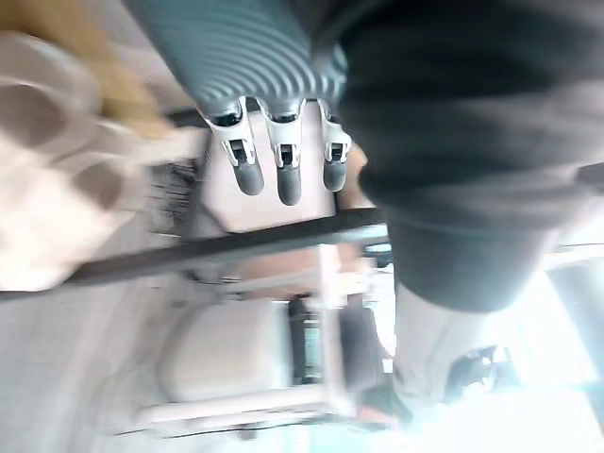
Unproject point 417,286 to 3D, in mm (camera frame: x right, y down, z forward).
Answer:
(36, 17, 96)

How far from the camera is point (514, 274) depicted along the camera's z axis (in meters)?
0.084

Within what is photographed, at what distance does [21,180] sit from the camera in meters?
0.254

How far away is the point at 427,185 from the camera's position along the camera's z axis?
0.067 metres

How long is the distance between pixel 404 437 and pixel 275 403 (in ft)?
2.589

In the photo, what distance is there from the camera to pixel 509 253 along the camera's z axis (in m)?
0.079

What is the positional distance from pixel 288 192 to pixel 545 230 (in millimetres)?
112

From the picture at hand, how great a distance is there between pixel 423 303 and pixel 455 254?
0.027 meters

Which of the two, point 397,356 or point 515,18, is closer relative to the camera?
point 515,18

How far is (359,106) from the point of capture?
2.46 inches

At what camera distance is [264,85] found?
0.070m

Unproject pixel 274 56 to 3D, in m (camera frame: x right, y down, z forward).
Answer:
(-0.008, -0.039, 0.062)

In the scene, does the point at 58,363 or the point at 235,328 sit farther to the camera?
the point at 235,328

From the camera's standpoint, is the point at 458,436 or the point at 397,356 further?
the point at 458,436

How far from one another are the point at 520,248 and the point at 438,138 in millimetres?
43

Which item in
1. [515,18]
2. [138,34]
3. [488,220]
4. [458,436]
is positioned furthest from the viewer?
[138,34]

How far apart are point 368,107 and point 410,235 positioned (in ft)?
0.126

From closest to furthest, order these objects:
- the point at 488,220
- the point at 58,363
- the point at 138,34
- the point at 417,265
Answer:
1. the point at 488,220
2. the point at 417,265
3. the point at 138,34
4. the point at 58,363

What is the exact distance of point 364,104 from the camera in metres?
0.061

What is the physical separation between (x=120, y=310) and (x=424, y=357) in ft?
3.415

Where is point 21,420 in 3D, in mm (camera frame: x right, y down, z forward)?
(-611, 393, 588)

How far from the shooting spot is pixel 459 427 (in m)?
0.234

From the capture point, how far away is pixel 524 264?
82mm
